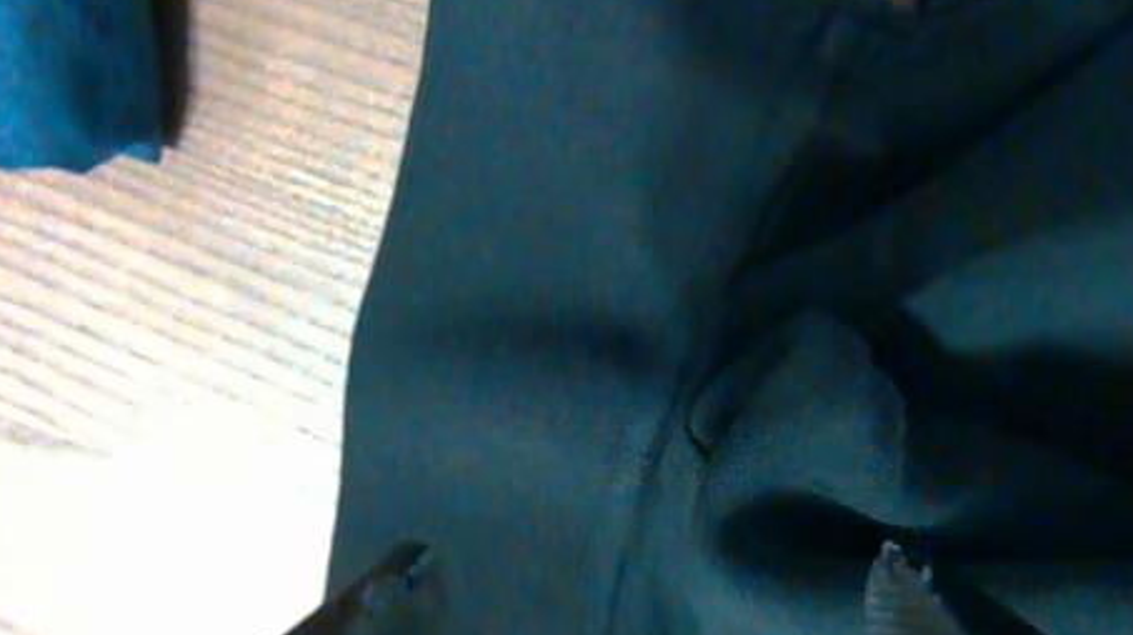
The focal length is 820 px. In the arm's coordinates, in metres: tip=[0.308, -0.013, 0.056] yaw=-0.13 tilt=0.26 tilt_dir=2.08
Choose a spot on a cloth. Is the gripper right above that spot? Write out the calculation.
Cloth: pixel (6, 41)
Spot straight below the gripper: (706, 396)
Error right in the image ≈ -0.111 m
Error up in the image ≈ 0.064 m
Image right, in the arm's axes = (cos(yaw), sin(yaw)) = (cos(-0.13), sin(-0.13)) = (0.992, -0.130)
Image up, in the arm's axes = (-sin(yaw), cos(yaw)) = (0.130, 0.992)
Move = error right · image right + error up · image up = -0.111 · (0.992, -0.130) + 0.064 · (0.130, 0.992) = (-0.102, 0.078) m
Goal = tip + move = (0.308, -0.013) + (-0.102, 0.078) = (0.206, 0.065) m
Length of the move = √((-0.102)² + 0.078²) = 0.128 m
Lined up (within 0.02 m)? 0.128 ≥ 0.02, so no
